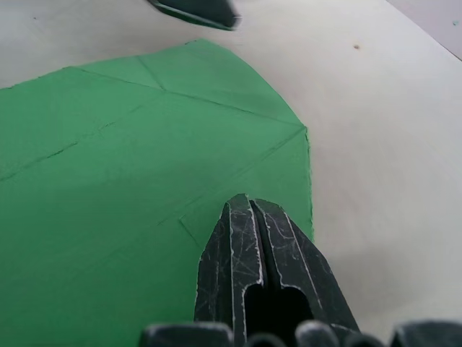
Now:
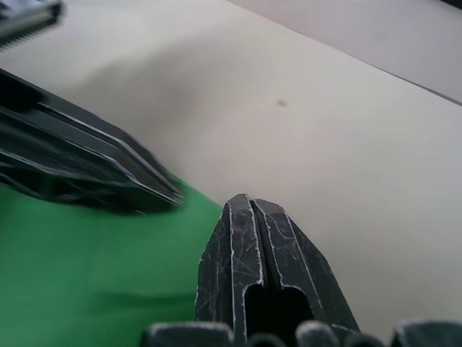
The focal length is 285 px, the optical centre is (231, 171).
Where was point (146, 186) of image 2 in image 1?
moved
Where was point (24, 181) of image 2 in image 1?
moved
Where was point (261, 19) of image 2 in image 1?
out of view
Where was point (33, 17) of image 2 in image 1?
out of view
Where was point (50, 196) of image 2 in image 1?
moved
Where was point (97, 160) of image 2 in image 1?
moved
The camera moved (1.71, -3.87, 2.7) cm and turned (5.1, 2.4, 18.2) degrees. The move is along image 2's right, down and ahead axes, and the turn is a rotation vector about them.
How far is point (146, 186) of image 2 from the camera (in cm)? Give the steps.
Same point in image 1: it moved, so can't triangulate
Depth by eye ~ 9.9 cm
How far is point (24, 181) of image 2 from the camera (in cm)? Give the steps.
Same point in image 1: it moved, so can't triangulate
Depth by eye ~ 8.8 cm
